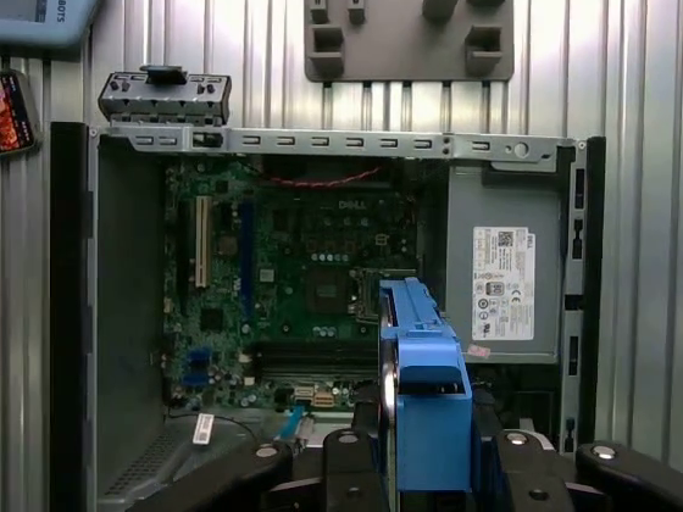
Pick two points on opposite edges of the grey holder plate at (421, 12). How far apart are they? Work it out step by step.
Real span ≈ 20.3 cm
Edges: (305, 4), (511, 4)
Apparent span = 511 − 305 = 206 px
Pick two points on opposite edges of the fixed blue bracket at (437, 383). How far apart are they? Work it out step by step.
Real span ≈ 2.0 cm
Edges: (397, 389), (469, 380)
Apparent span = √((469 − 397)² + (389 − 380)²) = 73 px
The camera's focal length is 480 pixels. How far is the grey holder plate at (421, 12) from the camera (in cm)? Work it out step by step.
Depth = focal length × real span / apparent span = 480 × 20.3 / 206 = 47.3 cm
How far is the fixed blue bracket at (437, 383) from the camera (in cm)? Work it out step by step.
Depth = focal length × real span / apparent span = 480 × 2.0 / 73 = 13.2 cm
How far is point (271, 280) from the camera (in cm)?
46.7
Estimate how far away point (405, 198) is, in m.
0.467
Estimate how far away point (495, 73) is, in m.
0.481
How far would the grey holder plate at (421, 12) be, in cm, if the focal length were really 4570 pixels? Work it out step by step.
Depth = focal length × real span / apparent span = 4570 × 20.3 / 206 = 450.3 cm
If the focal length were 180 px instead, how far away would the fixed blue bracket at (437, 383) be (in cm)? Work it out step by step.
Depth = focal length × real span / apparent span = 180 × 2.0 / 73 = 4.9 cm
